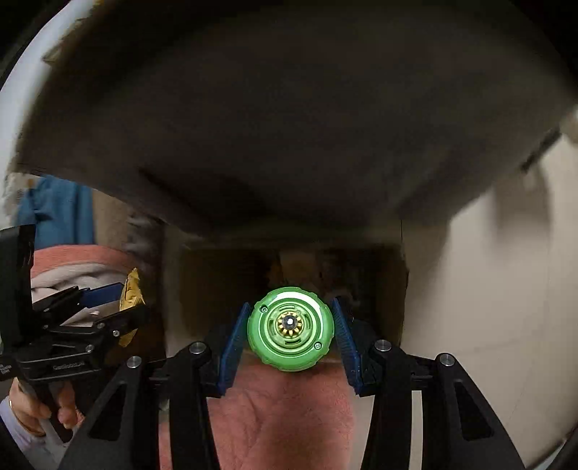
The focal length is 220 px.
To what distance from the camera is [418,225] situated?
629 millimetres

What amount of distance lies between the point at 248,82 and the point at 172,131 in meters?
0.10

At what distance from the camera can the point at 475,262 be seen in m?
0.56

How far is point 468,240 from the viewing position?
57.5 centimetres

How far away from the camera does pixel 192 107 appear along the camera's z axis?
0.479ft

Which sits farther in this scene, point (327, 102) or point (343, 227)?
point (343, 227)

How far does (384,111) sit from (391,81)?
3.7 cm

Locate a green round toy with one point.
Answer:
(290, 329)

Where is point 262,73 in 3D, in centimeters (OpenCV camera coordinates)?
(-2.0, -12.4, 11.8)

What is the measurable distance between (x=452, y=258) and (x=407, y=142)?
58.4 cm

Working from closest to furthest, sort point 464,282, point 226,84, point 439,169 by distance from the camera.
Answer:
point 226,84, point 439,169, point 464,282

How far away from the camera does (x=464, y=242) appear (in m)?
0.58

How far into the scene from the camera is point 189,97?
0.13m

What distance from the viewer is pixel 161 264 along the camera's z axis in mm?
730

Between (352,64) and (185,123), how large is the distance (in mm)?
153

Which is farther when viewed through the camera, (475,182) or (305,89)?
(475,182)

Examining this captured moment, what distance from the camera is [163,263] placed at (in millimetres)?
736

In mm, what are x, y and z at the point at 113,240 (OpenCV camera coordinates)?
(-547, -33, 524)
